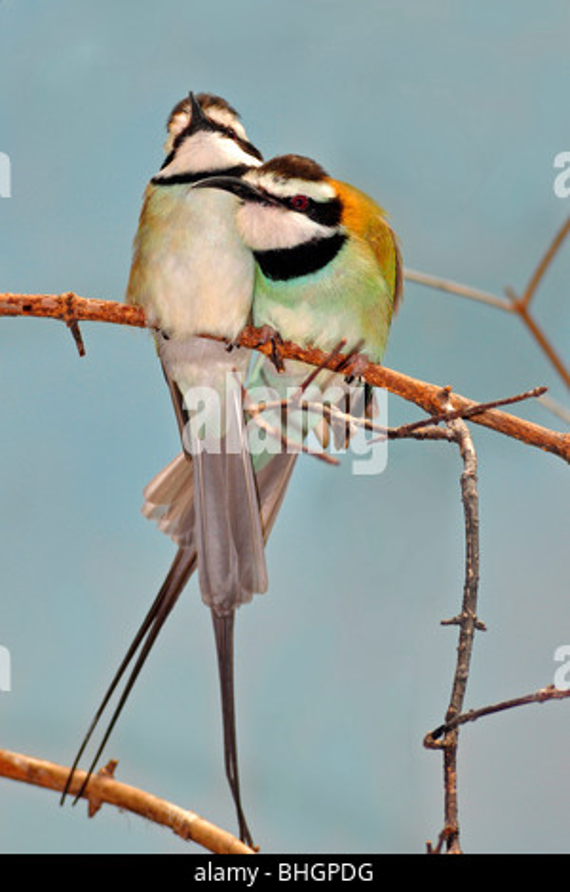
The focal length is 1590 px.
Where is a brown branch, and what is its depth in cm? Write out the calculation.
Pixel: (466, 634)
Edges: (451, 851), (466, 426)
Size in the image = sqrt((466 - 451)^2 + (851 - 426)^2) = 425 px
True size ≈ 17.0 cm
Depth = focal length * true size / size in the image = 1590 * 17.0 / 425 = 63.6 cm
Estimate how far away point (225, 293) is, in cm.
77.3
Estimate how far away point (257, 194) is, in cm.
76.5
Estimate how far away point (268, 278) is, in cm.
77.5
